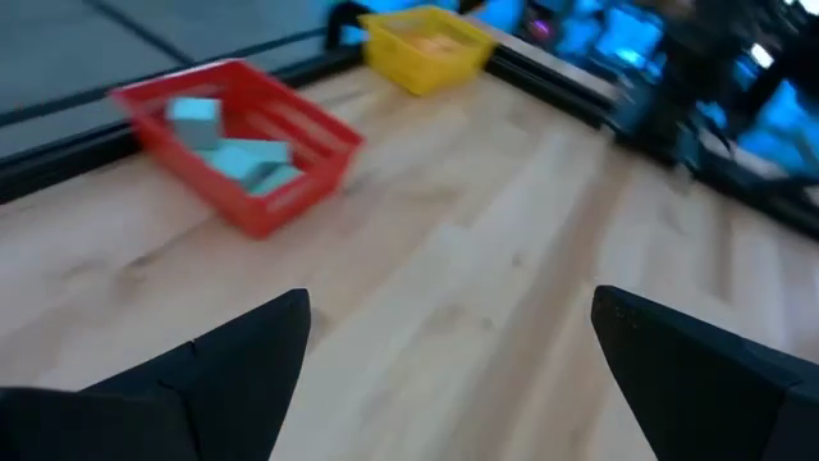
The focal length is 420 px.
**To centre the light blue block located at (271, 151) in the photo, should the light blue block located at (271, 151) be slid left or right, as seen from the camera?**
right

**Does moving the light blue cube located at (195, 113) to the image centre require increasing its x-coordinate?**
yes

